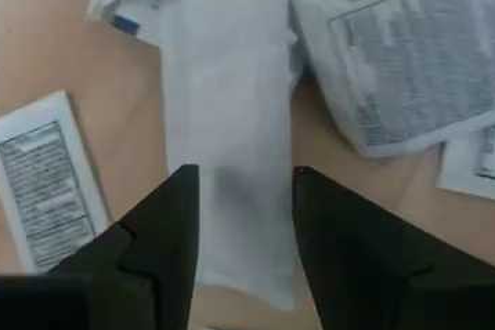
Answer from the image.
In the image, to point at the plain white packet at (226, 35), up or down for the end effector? Up.
